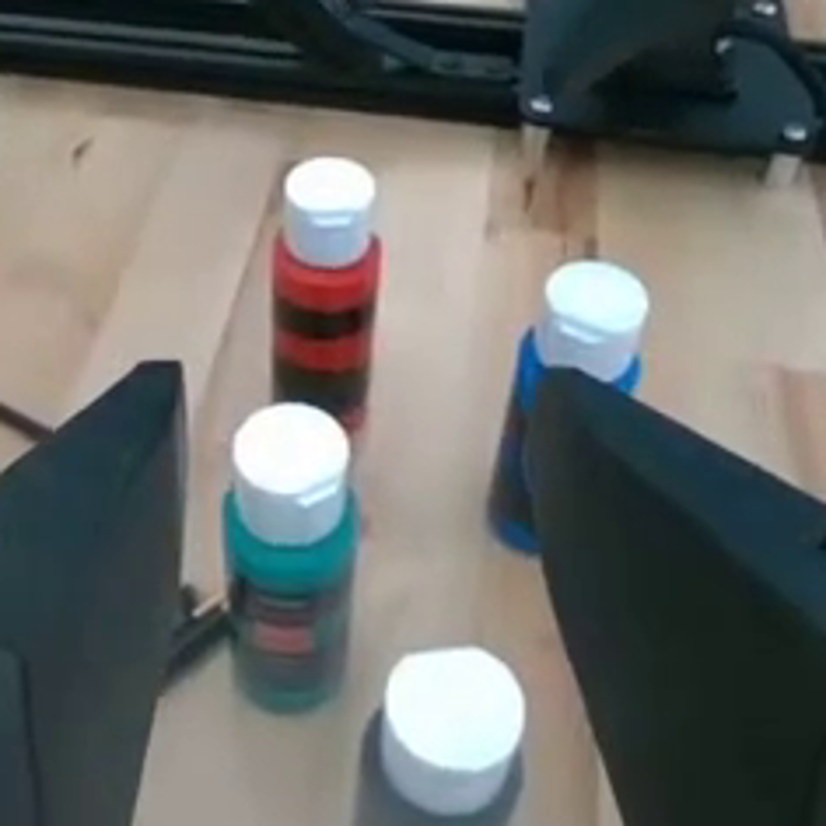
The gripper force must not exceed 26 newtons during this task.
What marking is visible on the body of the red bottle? Dark horizontal bands
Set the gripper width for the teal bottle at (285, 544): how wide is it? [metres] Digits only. 0.031
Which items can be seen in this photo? Four capped bottles, two dark gripper fingers, a wooden surface and some black equipment are in view.
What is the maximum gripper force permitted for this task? 26 newtons
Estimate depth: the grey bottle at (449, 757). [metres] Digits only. 0.211
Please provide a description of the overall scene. Four bottles with white caps stand on a light wooden surface, coloured red, blue, teal and grey. Two dark gripper fingers extend into view from the left and right sides. Black equipment with metal bolts is visible along the top of the scene.
